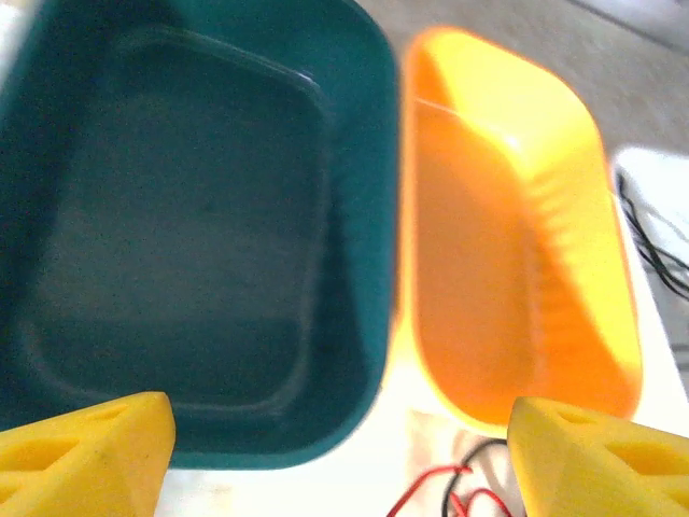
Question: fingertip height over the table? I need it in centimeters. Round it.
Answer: To bring its tips level with the table, the hand must descend 13 centimeters.

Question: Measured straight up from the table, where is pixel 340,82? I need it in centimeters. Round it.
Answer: Relative to the table, the height of pixel 340,82 is 3 centimeters.

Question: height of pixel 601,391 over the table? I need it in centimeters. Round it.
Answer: Relative to the table, the height of pixel 601,391 is 5 centimeters.

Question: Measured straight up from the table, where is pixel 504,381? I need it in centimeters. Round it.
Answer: Relative to the table, the height of pixel 504,381 is 0 centimeters.

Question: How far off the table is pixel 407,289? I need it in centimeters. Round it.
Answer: Pixel 407,289 is 7 centimeters above the table.

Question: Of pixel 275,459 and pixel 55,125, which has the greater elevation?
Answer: The one that's higher is pixel 275,459.

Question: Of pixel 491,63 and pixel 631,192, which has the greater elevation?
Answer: Of pixel 491,63 and pixel 631,192, pixel 491,63 is higher.

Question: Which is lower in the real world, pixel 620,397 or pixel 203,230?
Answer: Of pixel 620,397 and pixel 203,230, pixel 203,230 is lower.

